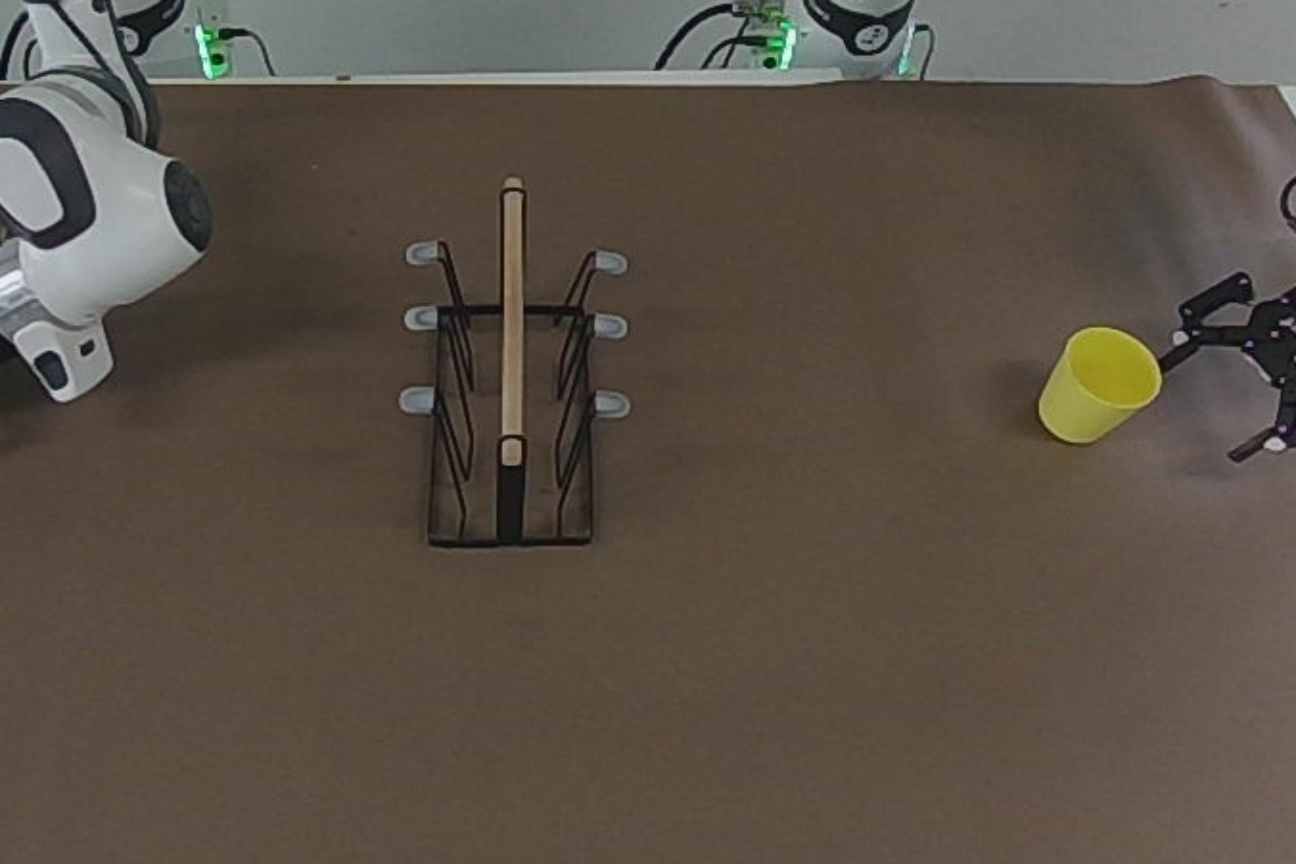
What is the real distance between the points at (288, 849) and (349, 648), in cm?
14.5
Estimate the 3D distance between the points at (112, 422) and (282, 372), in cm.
14.9
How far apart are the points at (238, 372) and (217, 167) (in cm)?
24.8
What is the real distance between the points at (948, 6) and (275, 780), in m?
1.711
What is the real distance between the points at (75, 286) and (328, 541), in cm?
27.8
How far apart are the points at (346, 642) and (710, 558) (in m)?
0.294
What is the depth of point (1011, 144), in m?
1.206
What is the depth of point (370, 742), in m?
0.852
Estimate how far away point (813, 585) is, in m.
0.928
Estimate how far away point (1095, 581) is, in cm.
93.0
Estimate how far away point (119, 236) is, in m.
0.849
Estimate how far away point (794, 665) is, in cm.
89.1
